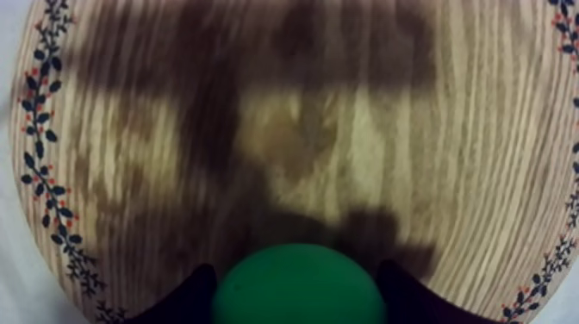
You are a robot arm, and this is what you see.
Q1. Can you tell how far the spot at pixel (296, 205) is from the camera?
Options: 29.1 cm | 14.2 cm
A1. 14.2 cm

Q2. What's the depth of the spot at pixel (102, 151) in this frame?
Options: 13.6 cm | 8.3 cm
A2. 13.6 cm

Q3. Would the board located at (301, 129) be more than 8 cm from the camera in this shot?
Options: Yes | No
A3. Yes

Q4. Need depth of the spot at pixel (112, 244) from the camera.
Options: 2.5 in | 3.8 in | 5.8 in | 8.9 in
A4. 5.8 in

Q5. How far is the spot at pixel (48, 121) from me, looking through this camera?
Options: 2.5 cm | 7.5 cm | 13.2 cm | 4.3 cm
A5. 13.2 cm

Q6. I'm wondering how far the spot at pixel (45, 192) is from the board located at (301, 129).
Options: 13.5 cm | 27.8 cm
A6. 13.5 cm

